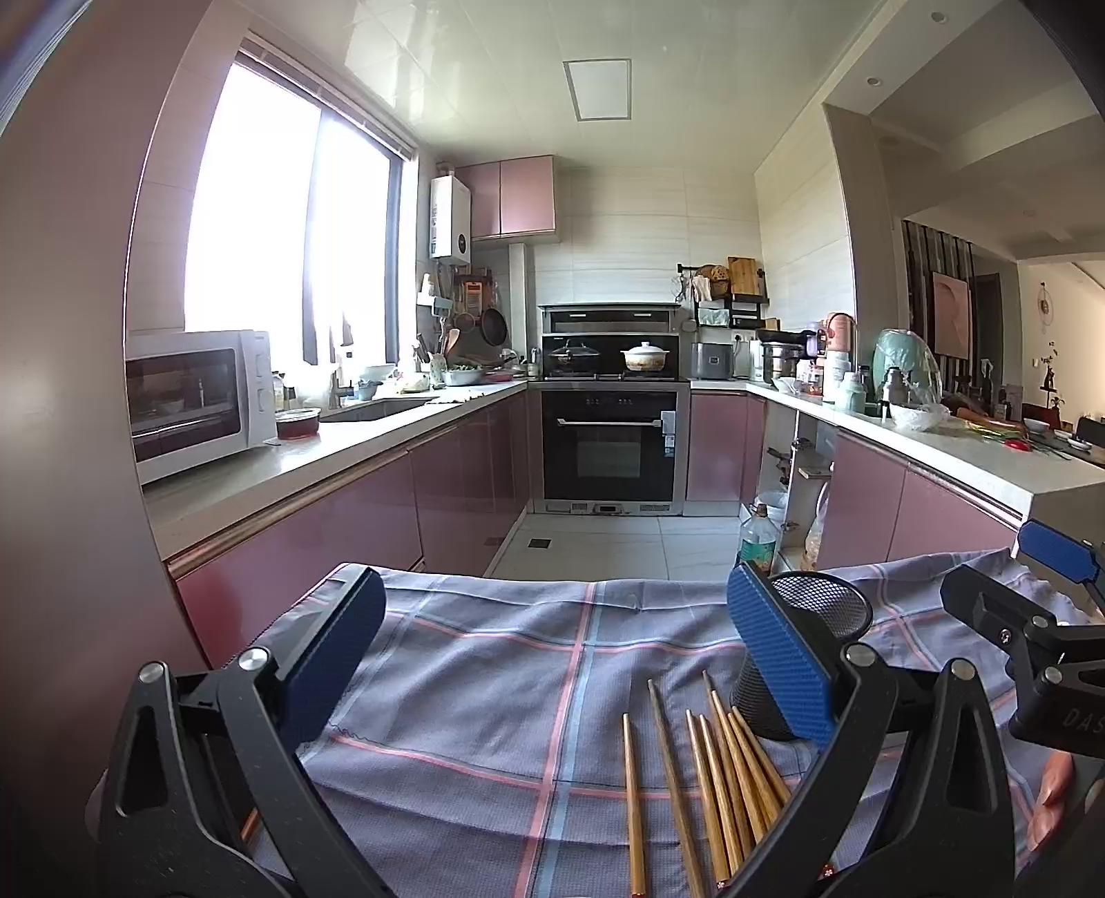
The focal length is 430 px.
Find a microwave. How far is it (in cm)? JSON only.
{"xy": [201, 400], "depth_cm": 57.3}
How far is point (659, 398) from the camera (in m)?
2.27
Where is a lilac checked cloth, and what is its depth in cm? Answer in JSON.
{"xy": [466, 759], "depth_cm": 21.8}
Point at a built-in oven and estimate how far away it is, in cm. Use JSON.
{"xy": [612, 441], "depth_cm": 237.6}
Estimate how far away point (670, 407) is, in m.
2.27
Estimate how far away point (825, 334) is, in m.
1.57
